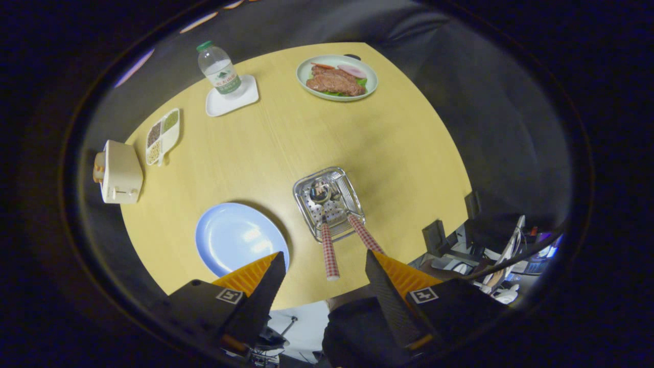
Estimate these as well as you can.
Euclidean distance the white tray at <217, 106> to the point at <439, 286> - 50.7 centimetres
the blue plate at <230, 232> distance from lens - 28.5 centimetres
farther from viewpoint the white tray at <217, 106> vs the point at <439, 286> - the white tray at <217, 106>
